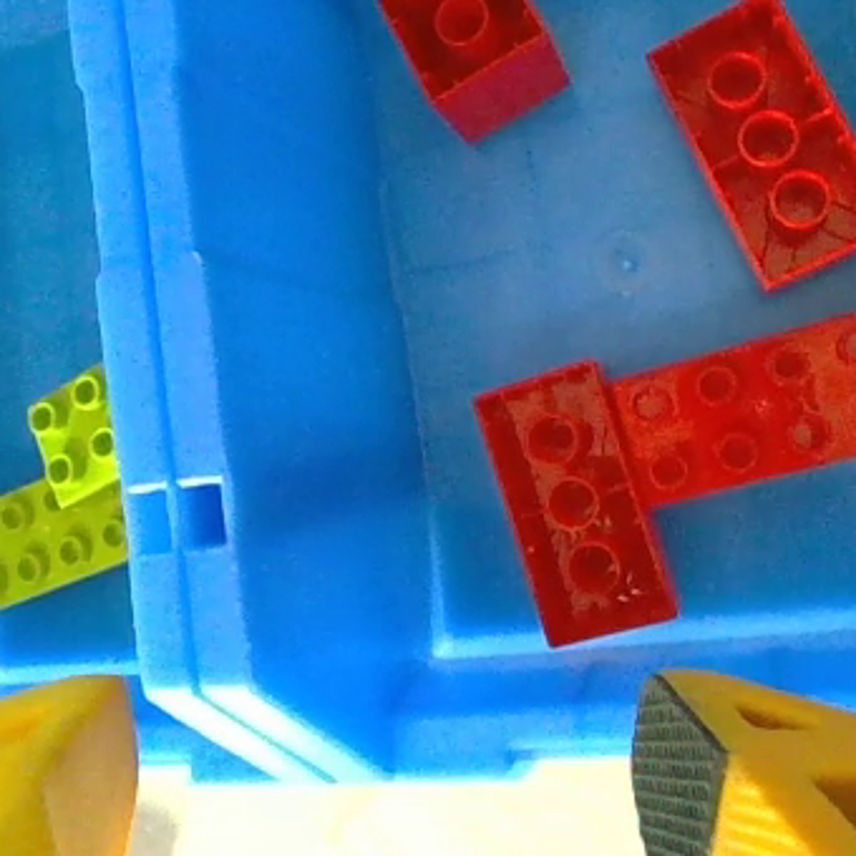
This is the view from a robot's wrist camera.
[request] Suppose a robot drags the small green lego at column 71, row 421 a little to the left. Relative to the image, is that toward the centre or away from the centre?
[reply] away from the centre
[request] Would packing the small green lego at column 71, row 421 away shrink the tally of items left of the gripper in the camera's view?
[reply] yes
[request] Taking the top-left corner as the origin, which would have the minimum y pixel coordinate, the red lego at column 474, row 39 or the small green lego at column 71, row 421?
[reply] the red lego
